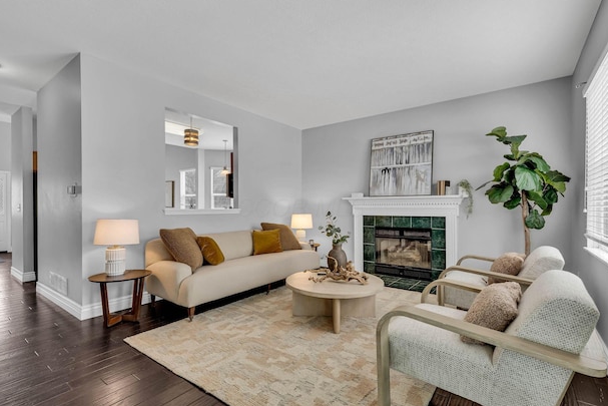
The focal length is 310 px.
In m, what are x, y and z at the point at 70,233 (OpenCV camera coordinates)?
(-2.58, 0.33, 3.39)

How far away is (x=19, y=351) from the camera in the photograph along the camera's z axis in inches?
97.4

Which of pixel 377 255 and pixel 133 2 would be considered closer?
pixel 133 2

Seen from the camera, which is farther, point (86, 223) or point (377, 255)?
point (377, 255)

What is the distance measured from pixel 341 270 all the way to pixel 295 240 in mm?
1776

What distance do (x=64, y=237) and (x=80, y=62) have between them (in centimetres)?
191

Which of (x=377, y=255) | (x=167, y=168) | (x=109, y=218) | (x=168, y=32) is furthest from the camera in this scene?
(x=167, y=168)

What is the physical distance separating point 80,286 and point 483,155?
523 centimetres

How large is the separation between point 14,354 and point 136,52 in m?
2.90

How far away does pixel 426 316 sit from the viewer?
158 cm

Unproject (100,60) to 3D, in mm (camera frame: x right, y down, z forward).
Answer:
(-2179, -1521, 3319)

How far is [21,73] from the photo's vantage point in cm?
367

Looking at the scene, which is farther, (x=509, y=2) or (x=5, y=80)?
(x=5, y=80)

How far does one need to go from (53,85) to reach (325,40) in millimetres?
3336

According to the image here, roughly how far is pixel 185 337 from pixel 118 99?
2.67 meters

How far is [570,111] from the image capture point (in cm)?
381

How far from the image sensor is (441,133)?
4.74m

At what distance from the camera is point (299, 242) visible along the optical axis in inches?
216

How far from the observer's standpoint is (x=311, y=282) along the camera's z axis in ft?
10.4

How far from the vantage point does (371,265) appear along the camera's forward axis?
539cm

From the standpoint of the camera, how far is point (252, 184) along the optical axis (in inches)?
206

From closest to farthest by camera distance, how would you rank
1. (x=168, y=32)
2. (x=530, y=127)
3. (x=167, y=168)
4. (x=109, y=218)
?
(x=168, y=32), (x=109, y=218), (x=530, y=127), (x=167, y=168)

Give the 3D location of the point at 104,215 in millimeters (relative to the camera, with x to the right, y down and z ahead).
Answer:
(-2153, 131, 3325)
